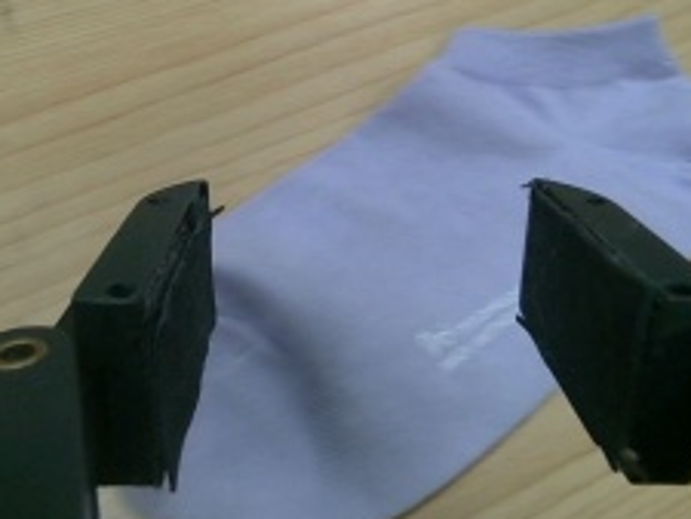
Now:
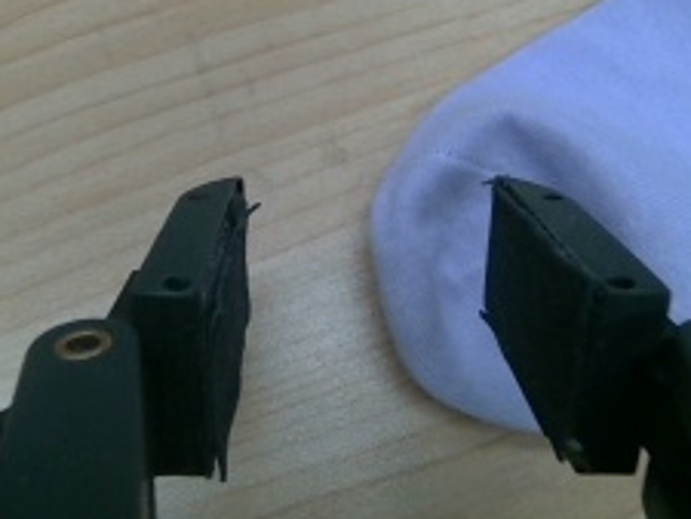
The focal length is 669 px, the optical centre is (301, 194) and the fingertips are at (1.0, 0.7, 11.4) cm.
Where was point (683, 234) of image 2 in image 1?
[356, 361]
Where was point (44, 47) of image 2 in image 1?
out of view
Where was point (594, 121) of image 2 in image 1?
[307, 255]
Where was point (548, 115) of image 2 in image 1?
[267, 255]
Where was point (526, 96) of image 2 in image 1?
[258, 237]
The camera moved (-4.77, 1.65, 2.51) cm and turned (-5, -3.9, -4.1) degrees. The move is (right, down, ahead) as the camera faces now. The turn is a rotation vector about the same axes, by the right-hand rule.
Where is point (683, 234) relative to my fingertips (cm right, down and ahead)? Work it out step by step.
Same point in image 1: (356, 361)
Lens distortion: small
Without the rotation = (356, 361) rotated by (5, 3.9, 4.1) degrees = (391, 306)
Parallax in x = 391 - 683 = -292 px
Pixels from centre = 391 - 301 = 90 px
Depth = (focal length * move right - pixels from centre * move ahead) / parallax = (669 * (-4.77) - 90 * 2.51) / (-292) = (-3191.13 - 225.9) / (-292) = -3417.03 / (-292) = 11.7 cm
Right of the camera = (x - centre x) * depth / focal length = (683 - 301) * 11.7 / 669 = 6.7 cm
Down from the camera = (y - centre y) * depth / focal length = (234 - 194) * 11.7 / 669 = 0.7 cm
Offset = (right, down, depth) - fingertips = (6.7, 0.7, 11.7) - (1.0, 0.7, 11.4) = (5.7, 0.0, 0.3) cm
If I closed now, would that point be between the fingertips? no
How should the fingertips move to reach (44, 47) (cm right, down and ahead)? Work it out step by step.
Same point in image 1: out of view, so can't triangulate
Estimated depth ~ 15.0 cm
Right of the camera = (x - centre x) * depth / focal length = (44 - 301) * 15.0 / 669 = -5.8 cm
Down from the camera = (y - centre y) * depth / focal length = (47 - 194) * 15.0 / 669 = -3.3 cm
Offset = (right, down, depth) - fingertips = (-5.8, -3.3, 15.0) - (1.0, 0.7, 11.4) = (-6.8, -4.0, 3.6) cm
If I closed now, would that point be between the fingertips? no
